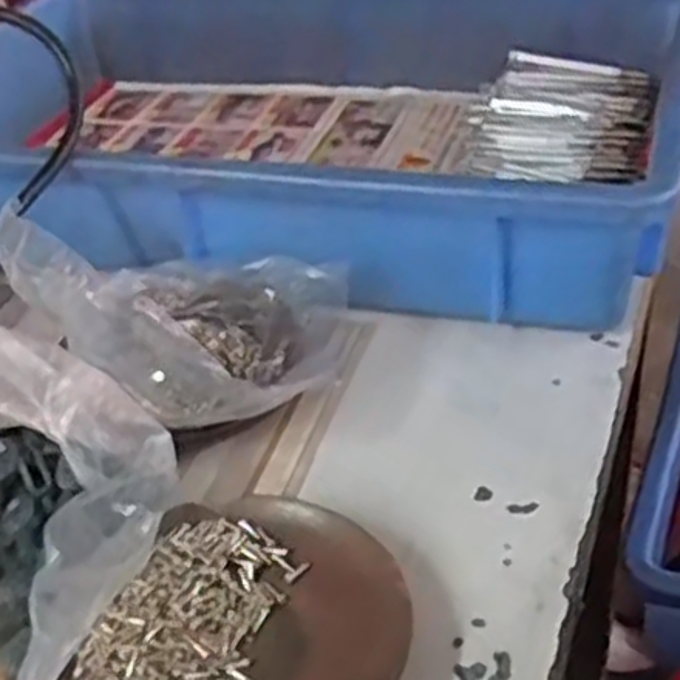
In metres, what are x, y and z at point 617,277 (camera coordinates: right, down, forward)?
(0.119, -0.026, 0.444)

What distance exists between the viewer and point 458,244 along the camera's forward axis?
444 millimetres

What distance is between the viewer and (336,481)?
0.401 meters

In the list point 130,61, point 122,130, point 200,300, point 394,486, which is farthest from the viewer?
point 130,61

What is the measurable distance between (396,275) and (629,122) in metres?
0.205

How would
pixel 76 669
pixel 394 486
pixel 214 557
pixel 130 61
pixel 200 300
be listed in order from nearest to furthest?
pixel 76 669 → pixel 214 557 → pixel 394 486 → pixel 200 300 → pixel 130 61

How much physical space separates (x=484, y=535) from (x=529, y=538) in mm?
16

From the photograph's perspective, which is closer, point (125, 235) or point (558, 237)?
point (558, 237)

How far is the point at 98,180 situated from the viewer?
48.2 centimetres

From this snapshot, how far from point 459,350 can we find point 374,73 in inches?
12.81

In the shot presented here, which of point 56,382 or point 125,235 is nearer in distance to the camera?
point 56,382

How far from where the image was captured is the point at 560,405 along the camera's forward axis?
43.1 centimetres

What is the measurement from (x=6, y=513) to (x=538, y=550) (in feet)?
0.648

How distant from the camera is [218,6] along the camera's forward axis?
0.729 m

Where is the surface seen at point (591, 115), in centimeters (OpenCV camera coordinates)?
(14.5, -13.0, 60.8)

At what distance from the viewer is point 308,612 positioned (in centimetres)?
33.4

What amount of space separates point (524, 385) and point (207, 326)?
14.7cm

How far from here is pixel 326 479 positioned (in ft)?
1.321

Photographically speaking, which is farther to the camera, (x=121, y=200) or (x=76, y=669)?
(x=121, y=200)

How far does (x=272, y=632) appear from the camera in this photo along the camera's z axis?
32.8cm

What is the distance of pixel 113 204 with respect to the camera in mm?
500

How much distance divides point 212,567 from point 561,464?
145 millimetres

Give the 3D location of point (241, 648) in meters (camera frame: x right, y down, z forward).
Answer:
(-0.032, 0.100, 0.323)
